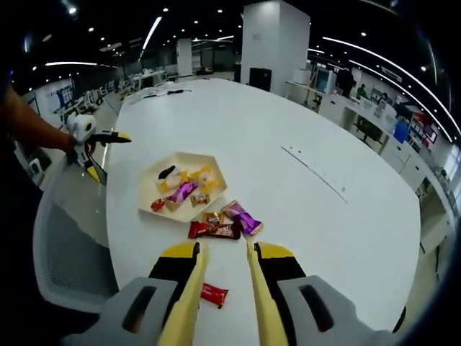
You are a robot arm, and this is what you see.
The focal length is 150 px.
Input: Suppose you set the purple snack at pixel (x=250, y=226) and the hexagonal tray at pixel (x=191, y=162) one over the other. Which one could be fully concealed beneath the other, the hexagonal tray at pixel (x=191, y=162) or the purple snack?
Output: the purple snack
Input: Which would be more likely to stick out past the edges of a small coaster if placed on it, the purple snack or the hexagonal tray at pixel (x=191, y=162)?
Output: the hexagonal tray
